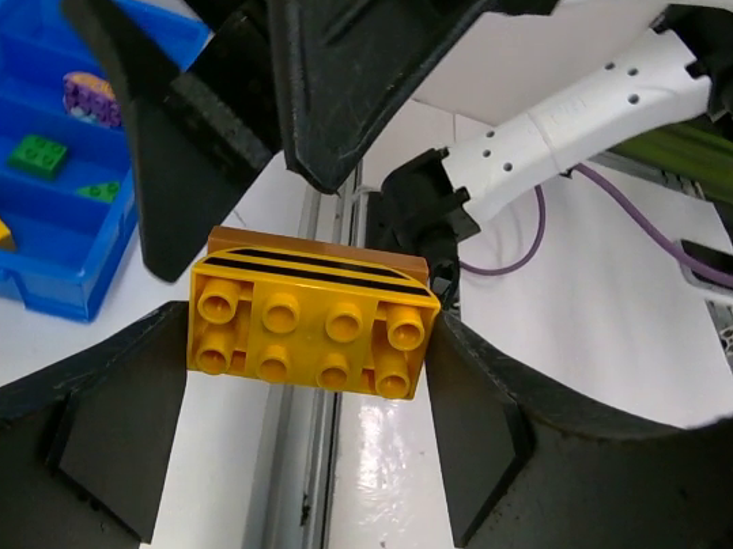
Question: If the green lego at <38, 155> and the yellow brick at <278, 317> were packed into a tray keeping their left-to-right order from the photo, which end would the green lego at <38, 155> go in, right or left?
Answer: left

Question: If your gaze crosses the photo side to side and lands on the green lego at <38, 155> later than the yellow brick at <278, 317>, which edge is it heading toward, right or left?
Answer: left

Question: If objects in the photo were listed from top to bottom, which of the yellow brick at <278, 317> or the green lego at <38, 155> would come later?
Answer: the yellow brick

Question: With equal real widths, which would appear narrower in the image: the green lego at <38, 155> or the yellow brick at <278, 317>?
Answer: the green lego

